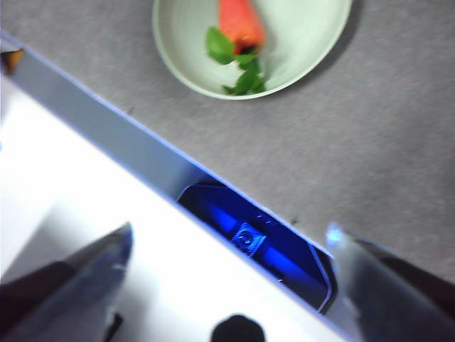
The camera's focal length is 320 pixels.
The horizontal offset in the image from the tool tip to the carrot at [240, 24] is 0.008m right.
In the wrist camera image, the vertical offset of the carrot at [240, 24] from the gripper's pointing line is 0.091m up.
